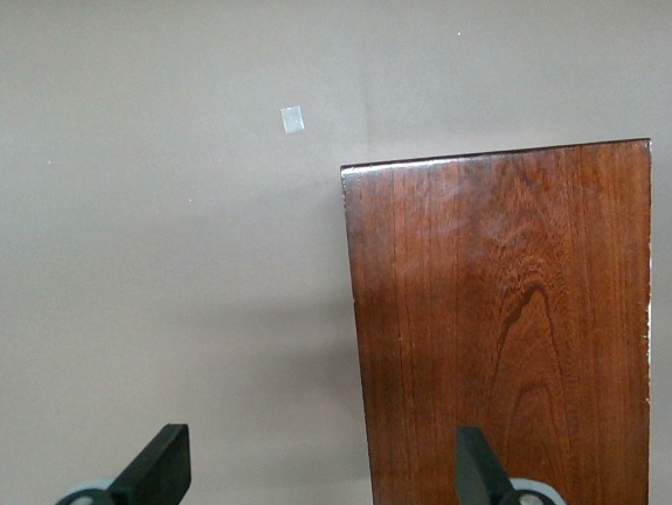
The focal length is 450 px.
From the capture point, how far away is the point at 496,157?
36.7cm

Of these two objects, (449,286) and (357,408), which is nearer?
(449,286)

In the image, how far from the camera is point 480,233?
0.375m

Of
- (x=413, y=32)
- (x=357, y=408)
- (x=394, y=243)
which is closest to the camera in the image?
(x=394, y=243)

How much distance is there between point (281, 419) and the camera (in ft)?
2.044

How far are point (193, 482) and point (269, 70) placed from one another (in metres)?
0.568

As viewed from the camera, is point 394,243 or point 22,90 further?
point 22,90

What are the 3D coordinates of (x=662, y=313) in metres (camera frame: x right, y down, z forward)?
(0.440, 0.083, 0.588)

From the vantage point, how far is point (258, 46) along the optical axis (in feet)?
1.850

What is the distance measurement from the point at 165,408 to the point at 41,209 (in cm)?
30.9

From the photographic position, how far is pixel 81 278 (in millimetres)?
607

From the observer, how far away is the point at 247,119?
1.887 ft

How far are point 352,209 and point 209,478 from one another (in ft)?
1.583

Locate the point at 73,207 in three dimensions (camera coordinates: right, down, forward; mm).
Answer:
(-340, -58, 596)

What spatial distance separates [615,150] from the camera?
0.364 meters

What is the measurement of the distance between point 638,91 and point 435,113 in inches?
10.13

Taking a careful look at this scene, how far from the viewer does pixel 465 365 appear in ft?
1.277

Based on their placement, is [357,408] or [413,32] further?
[357,408]

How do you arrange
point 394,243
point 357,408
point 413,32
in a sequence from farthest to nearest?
point 357,408
point 413,32
point 394,243

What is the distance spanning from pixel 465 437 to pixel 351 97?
49.5 centimetres

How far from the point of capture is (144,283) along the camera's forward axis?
0.606 meters

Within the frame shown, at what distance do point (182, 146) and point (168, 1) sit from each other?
17.2 cm

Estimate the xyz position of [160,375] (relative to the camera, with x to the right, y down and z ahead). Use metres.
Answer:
(-0.239, 0.169, 0.621)
